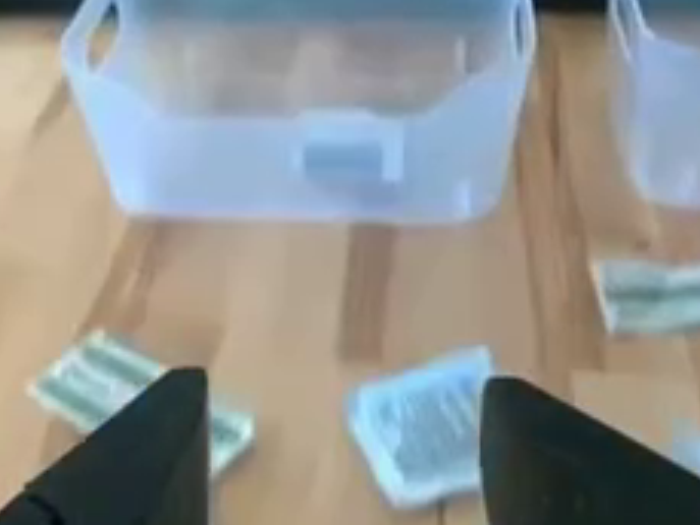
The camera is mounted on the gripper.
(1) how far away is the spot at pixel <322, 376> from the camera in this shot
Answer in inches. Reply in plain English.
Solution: The distance from the camera to the spot at pixel <322, 376> is 14.6 in.
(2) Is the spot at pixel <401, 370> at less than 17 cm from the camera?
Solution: no
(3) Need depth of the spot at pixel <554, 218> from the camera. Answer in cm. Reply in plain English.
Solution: The spot at pixel <554, 218> has a depth from the camera of 43.8 cm.
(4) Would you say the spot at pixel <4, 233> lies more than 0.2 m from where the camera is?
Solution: yes
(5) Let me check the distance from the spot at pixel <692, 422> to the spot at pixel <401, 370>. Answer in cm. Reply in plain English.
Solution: The vector from the spot at pixel <692, 422> to the spot at pixel <401, 370> has a length of 10.1 cm.
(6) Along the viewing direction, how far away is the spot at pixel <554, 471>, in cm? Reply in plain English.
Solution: In this image, the depth of the spot at pixel <554, 471> is roughly 8.8 cm.
